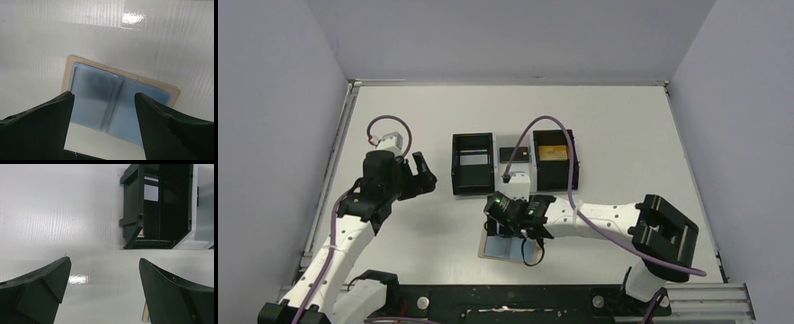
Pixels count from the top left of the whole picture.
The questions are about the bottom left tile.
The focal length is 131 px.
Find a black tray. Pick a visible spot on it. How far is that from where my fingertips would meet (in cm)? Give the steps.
Where the fingertips would meet: pixel (104, 259), depth ≈ 15.0 cm
Black tray: pixel (157, 207), depth ≈ 31.4 cm
Ahead = object depth − fingertip depth = 31.4 − 15.0 = 16.4 cm
Right of the fingertips ≈ 12.2 cm
Down from the fingertips ≈ -10.7 cm
Distance = √(ahead² + right² + down²) = √(16.4² + 12.2² + (-10.7)²) = 23.1 cm
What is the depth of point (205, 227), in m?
0.33
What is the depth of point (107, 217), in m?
0.28
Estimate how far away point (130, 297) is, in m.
0.30
